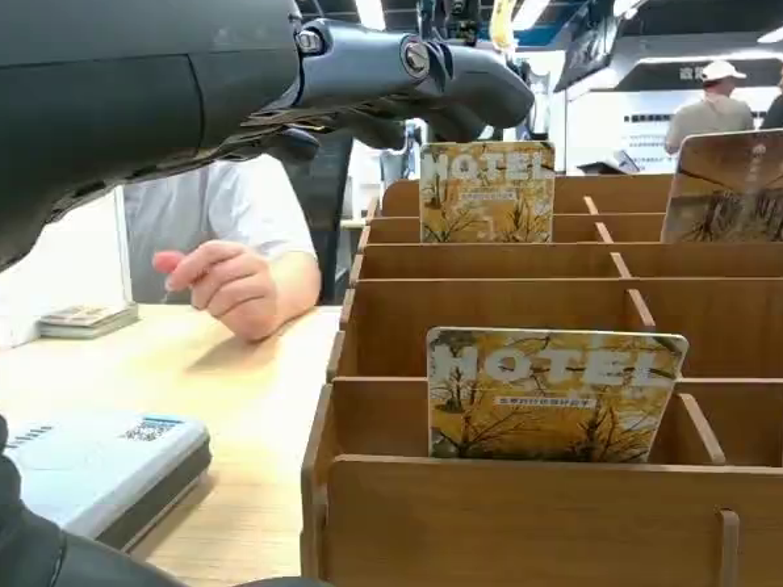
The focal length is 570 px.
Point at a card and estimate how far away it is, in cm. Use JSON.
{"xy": [553, 395], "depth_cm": 10.7}
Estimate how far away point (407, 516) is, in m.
0.12
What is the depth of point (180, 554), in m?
0.18
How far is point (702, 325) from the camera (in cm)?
16.2
